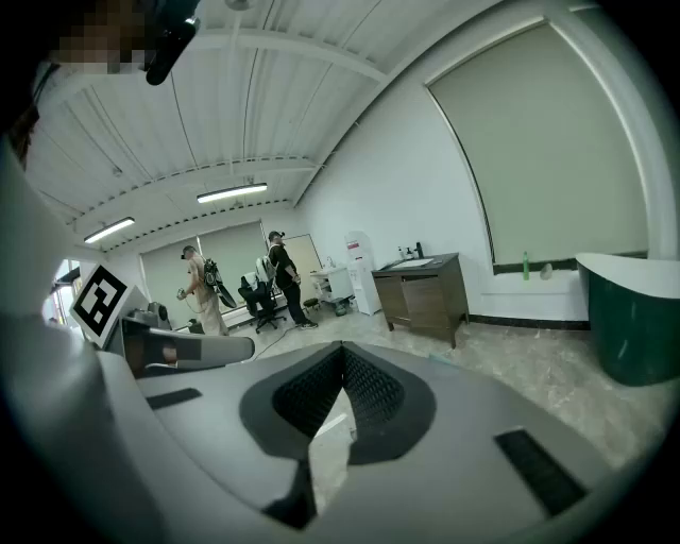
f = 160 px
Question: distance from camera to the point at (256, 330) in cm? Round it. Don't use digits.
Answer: two hundred ninety-seven centimetres

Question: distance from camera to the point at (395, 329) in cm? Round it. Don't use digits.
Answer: one hundred eighty-five centimetres

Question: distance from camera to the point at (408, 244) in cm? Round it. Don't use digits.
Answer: one hundred ninety-one centimetres

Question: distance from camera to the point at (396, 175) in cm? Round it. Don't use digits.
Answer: one hundred seventy-three centimetres

